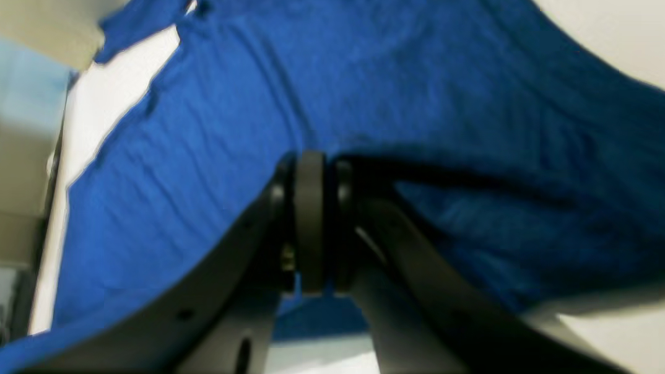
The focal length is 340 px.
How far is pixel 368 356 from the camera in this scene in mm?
150

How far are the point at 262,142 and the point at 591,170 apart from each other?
0.195 metres

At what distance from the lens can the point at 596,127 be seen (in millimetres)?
120

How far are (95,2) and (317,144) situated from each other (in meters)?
0.649

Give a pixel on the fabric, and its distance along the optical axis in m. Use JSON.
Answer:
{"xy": [243, 95], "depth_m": 0.281}

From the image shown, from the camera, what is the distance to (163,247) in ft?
1.029

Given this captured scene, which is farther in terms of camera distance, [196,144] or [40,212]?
[40,212]

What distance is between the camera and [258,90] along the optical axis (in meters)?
0.267

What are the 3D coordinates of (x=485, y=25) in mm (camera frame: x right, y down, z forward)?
(72, -76, 159)

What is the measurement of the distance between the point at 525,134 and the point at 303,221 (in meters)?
0.100

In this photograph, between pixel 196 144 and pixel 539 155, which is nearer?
pixel 539 155

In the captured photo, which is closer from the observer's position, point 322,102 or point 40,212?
point 322,102

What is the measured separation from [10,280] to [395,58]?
87.4 cm

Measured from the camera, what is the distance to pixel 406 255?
7.2 cm

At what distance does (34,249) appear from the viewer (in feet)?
2.198

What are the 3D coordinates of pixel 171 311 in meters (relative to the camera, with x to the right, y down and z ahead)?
(-0.028, 0.021, 0.058)

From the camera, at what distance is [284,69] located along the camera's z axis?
0.825ft

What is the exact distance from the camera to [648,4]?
4.68 inches
